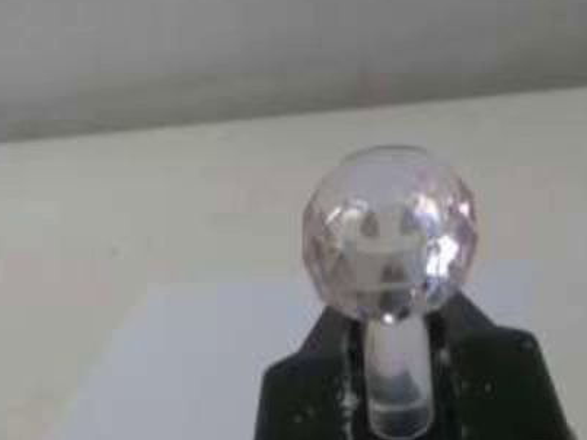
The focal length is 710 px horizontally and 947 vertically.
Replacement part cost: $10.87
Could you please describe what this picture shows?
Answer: A clear, shiny ball-shaped object with a short transparent stem is held between dark gripper fingers above a pale surface.
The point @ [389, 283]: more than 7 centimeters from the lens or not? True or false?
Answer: True
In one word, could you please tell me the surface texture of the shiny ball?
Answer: Faceted
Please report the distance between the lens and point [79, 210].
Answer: The distance from the camera to point [79, 210] is 50.3 centimeters.
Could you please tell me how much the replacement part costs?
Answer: It costs $10.87
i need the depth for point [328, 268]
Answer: The distance from the camera to point [328, 268] comes out to 10.6 centimeters.
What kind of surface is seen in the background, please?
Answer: A plain, off-white flat surface
